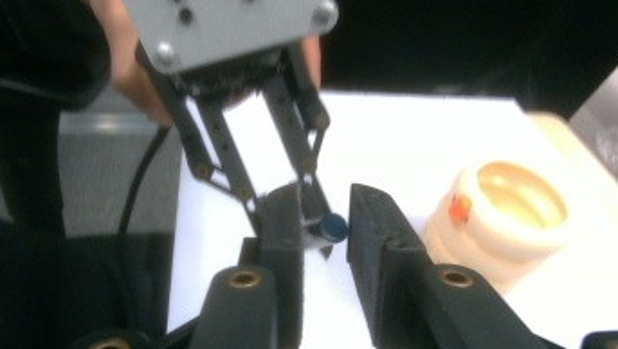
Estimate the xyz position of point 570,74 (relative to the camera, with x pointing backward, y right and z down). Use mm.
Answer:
(-1350, 865, -331)

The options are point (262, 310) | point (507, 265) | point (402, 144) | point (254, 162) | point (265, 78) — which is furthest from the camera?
point (402, 144)

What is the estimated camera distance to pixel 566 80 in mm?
1366

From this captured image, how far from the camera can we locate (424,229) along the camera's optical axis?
0.401 metres

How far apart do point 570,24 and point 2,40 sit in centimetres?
150.3

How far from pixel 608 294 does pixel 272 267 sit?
464mm

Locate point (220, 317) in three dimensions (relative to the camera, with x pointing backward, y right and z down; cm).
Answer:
(-5.9, -1.4, 2.2)

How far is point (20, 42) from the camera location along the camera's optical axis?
0.305 meters

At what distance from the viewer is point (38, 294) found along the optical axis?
326mm

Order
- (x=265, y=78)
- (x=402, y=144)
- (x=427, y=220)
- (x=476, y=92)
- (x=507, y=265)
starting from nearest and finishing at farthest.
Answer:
(x=265, y=78) < (x=507, y=265) < (x=427, y=220) < (x=402, y=144) < (x=476, y=92)

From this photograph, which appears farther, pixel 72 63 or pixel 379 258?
pixel 72 63

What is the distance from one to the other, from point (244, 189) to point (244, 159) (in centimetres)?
25.7

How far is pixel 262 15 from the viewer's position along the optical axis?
139mm

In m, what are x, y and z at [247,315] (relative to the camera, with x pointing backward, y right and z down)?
(-0.060, -0.010, 0.022)

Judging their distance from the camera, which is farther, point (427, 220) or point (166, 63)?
point (427, 220)

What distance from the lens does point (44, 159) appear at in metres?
0.439

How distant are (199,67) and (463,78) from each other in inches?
56.56

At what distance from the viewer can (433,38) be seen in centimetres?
125.6

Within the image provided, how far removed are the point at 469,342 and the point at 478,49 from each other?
1483 mm

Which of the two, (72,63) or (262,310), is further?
(72,63)

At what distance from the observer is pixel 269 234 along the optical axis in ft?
0.264

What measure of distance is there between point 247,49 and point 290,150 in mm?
60

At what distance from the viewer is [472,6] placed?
1.223 meters
